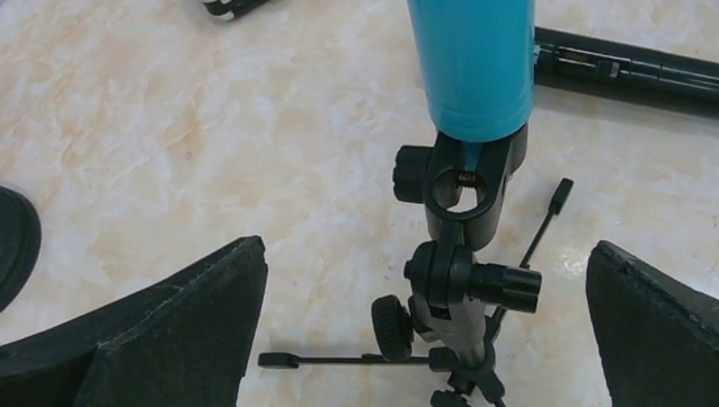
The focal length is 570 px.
Query: Figure out whether the spot at (336, 264) or the spot at (62, 122) is nearer the camera. Use a full sentence.
Result: Out of the spot at (62, 122) and the spot at (336, 264), closest to the camera is the spot at (336, 264).
Query: Figure out whether the spot at (273, 55) or the spot at (101, 365) is nearer the camera. Use a full sentence.
Result: Out of the spot at (101, 365) and the spot at (273, 55), closest to the camera is the spot at (101, 365).
Query: Figure out whether the spot at (711, 114) or the spot at (631, 282) is nearer the camera. Use a full sentence.
Result: Out of the spot at (631, 282) and the spot at (711, 114), closest to the camera is the spot at (631, 282).
Query: Work out how far the spot at (273, 55) is from the spot at (336, 264). Use a full sentence.
Result: The distance separating the spot at (273, 55) and the spot at (336, 264) is roughly 180 mm.
